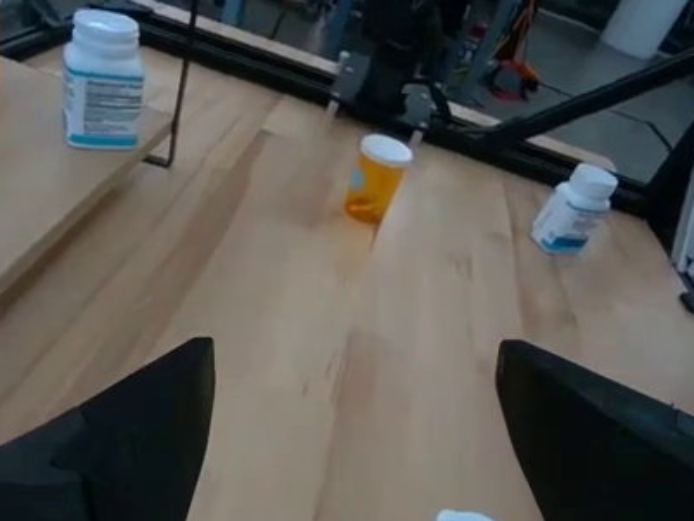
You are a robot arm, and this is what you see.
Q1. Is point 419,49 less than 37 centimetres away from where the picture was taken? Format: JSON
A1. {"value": false}

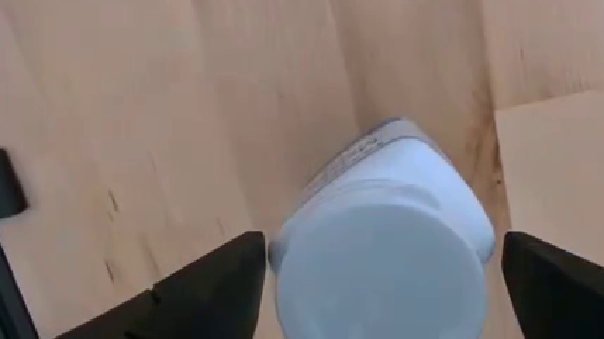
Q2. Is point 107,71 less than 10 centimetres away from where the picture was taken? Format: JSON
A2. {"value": false}

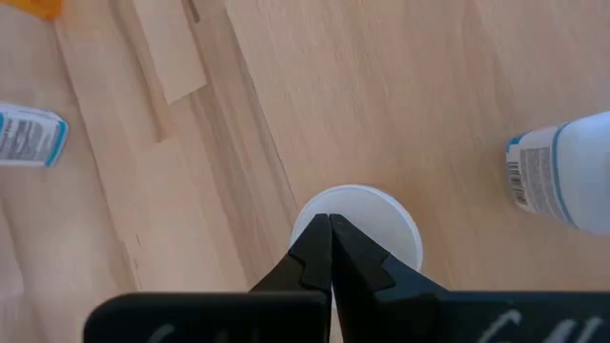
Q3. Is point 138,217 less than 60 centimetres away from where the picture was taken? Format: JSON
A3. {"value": true}

